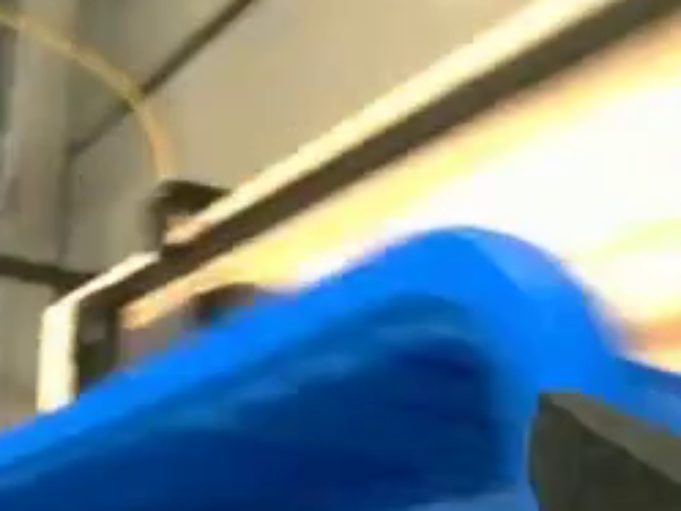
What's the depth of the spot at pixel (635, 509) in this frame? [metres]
It's 0.09 m away.
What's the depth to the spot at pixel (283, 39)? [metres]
Maybe 2.38 m.
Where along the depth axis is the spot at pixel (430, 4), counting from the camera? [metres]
The camera is 1.96 m from the spot at pixel (430, 4).
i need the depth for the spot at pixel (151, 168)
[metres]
2.78 m.
